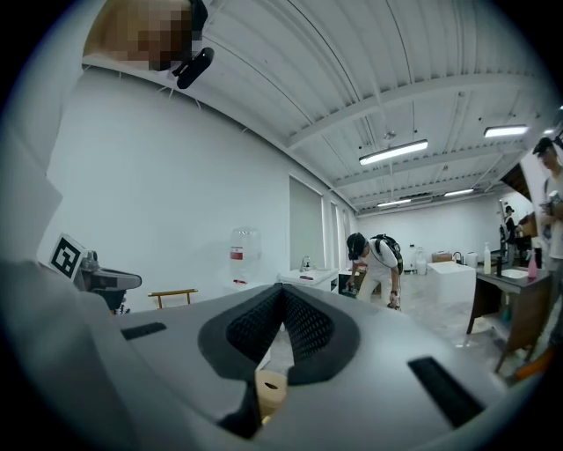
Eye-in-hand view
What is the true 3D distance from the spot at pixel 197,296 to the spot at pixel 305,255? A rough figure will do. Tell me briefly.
Around 2.0 m.
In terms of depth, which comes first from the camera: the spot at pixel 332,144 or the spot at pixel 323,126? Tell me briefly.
The closer one is the spot at pixel 323,126.
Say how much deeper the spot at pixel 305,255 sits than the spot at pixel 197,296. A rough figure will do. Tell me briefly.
Around 1.6 m, I think.
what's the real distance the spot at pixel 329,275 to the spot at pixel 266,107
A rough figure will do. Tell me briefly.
Best guess: 2.6 m.
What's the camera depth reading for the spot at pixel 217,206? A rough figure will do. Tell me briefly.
Roughly 1.3 m from the viewpoint.
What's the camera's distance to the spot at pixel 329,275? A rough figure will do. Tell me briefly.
Estimated at 1.9 m.
